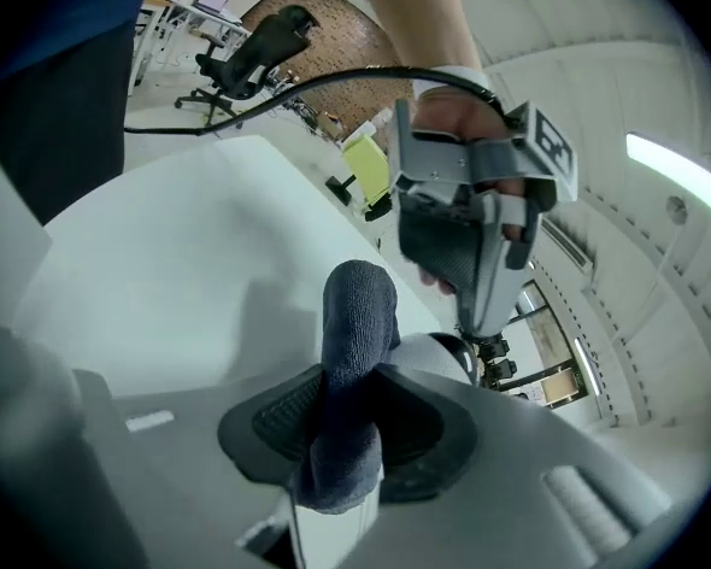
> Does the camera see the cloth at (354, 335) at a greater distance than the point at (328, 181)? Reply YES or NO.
NO.
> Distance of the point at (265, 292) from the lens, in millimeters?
146 millimeters.
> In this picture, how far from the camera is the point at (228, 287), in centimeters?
12.1 centimeters.
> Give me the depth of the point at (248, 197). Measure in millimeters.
166 millimeters.
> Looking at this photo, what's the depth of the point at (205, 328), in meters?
0.098 meters.
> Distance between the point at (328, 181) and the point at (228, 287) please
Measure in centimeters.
232.7 centimeters.
